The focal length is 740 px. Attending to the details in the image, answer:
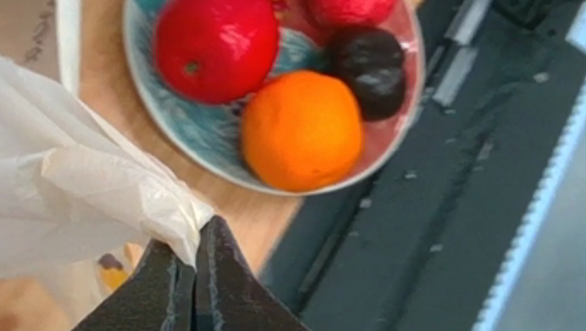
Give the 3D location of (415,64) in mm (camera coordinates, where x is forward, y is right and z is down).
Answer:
(536, 84, -72)

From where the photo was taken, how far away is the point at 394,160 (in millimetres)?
548

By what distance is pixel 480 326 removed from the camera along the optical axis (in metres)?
0.55

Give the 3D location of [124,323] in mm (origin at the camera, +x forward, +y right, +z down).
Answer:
(92, -21, 20)

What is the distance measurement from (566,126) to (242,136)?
0.970ft

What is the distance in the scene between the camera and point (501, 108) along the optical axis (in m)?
0.59

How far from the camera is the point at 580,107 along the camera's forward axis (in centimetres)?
62.5

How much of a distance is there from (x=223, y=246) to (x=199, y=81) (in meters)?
0.32

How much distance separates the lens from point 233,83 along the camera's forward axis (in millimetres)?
442

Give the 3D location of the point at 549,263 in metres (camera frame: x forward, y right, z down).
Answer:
(0.581, 0.188, 0.073)

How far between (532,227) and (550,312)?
0.208 feet

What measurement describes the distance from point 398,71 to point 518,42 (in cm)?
17.5

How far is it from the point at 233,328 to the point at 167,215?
0.04 metres

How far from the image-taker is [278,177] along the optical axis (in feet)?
1.45

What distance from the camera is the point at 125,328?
90 millimetres

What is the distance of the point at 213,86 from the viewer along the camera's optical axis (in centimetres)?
44.0

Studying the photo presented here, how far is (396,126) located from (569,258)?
0.592 ft

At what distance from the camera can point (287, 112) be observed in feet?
1.41
